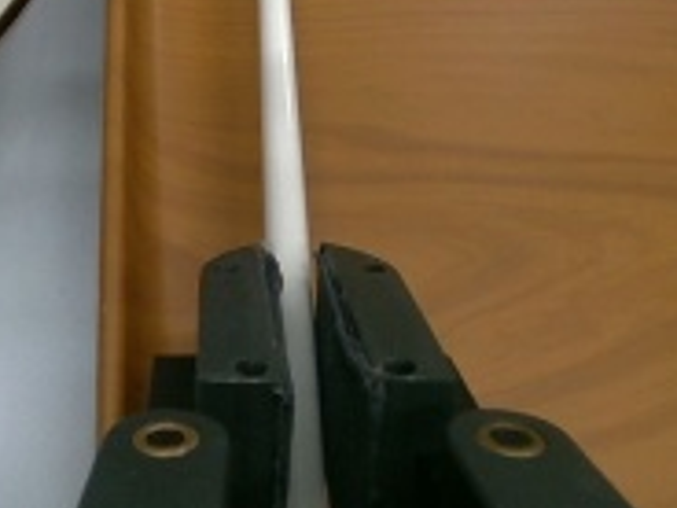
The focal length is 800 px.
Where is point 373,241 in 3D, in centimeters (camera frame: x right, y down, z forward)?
(0.5, -0.2, 12.8)

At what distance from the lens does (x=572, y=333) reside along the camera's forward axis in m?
0.129

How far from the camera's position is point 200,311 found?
0.085 meters

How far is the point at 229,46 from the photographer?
144 mm

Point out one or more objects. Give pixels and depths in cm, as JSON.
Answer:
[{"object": "white chopstick", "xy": [281, 104], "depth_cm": 13.1}]

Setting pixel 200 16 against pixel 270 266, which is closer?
pixel 270 266

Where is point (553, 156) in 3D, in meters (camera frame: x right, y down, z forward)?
(0.037, -0.017, 0.149)

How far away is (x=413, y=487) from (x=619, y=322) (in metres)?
0.067

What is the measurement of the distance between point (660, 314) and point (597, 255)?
1.3 centimetres

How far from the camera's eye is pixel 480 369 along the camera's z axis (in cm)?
12.1

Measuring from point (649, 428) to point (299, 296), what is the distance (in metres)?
0.059

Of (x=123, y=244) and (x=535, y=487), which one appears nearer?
(x=535, y=487)

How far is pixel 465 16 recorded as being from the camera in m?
0.164

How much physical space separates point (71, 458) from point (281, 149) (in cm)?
5.6

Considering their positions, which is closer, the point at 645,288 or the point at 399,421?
the point at 399,421

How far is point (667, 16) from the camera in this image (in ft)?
0.591

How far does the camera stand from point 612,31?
17.3 cm

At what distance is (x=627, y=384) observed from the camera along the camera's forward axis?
12.7 cm
